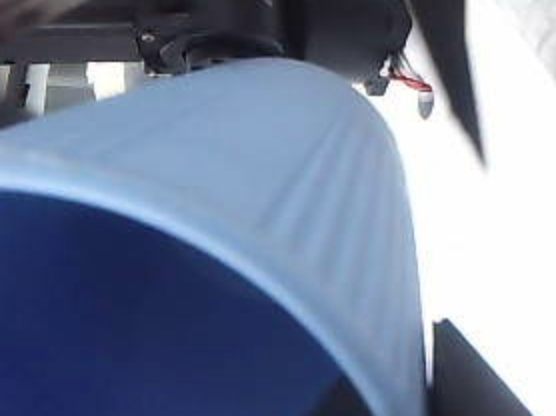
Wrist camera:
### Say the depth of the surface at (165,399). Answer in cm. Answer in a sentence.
Measured from the camera, the surface at (165,399) is 16.7cm away.

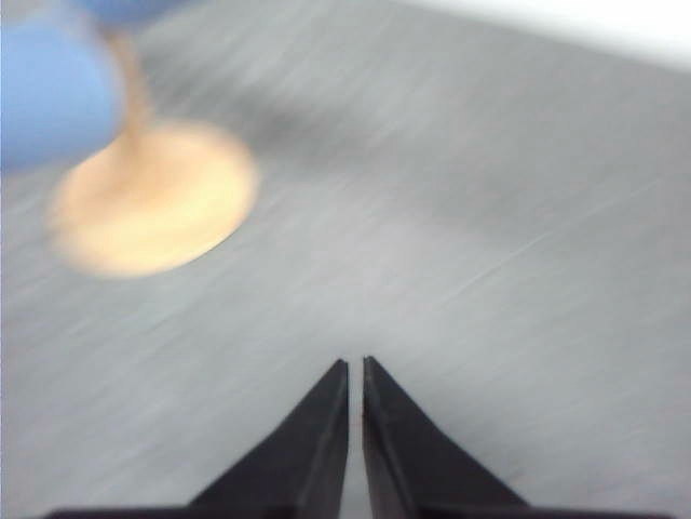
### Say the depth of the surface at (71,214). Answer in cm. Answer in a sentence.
Measured from the camera, the surface at (71,214) is 38.4cm away.

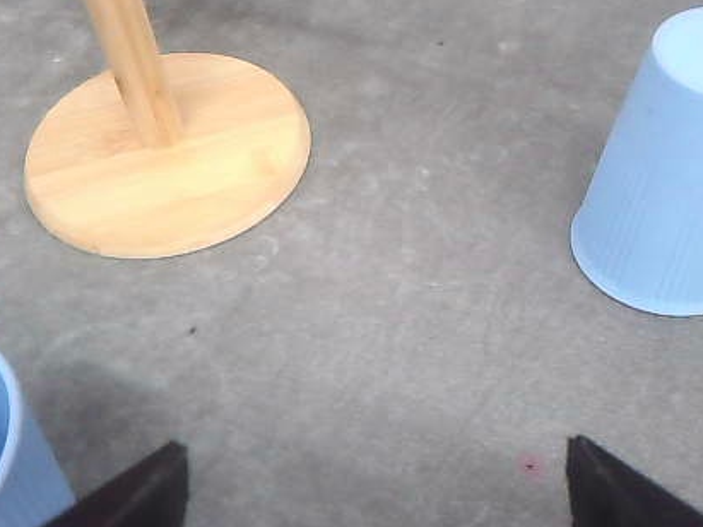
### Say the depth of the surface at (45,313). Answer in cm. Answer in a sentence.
Measured from the camera, the surface at (45,313) is 36.6cm away.

